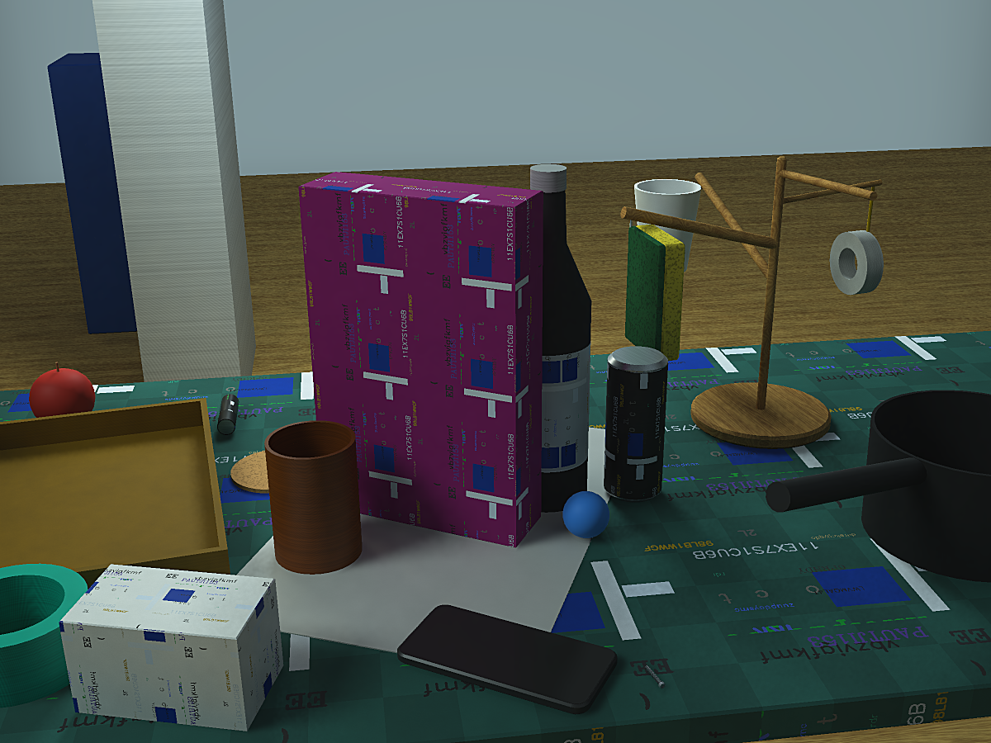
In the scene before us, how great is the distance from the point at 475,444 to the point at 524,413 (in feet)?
0.160

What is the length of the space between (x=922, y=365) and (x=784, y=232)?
10.194 feet

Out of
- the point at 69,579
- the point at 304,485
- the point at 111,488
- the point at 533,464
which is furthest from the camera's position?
the point at 111,488

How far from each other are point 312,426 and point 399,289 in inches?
5.49

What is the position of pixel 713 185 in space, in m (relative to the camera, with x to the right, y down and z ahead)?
(0.965, -0.822, 5.064)

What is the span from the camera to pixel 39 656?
2.557ft

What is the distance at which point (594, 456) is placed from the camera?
112.4cm

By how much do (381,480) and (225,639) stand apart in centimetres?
28.8

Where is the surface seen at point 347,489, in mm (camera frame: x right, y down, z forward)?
(-119, 95, 920)

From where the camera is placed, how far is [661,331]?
3.430 ft

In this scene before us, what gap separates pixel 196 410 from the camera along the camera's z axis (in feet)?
3.882

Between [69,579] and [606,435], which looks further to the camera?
[606,435]

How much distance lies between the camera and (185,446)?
3.760ft

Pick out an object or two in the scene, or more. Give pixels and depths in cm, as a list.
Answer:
- battery (228, 414): 118.1 cm
- mug (314, 496): 90.4 cm

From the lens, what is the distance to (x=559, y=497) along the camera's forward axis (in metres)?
1.017

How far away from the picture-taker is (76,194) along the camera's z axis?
3221mm

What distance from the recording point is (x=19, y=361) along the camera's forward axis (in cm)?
318.7

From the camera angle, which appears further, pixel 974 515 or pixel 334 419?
pixel 334 419
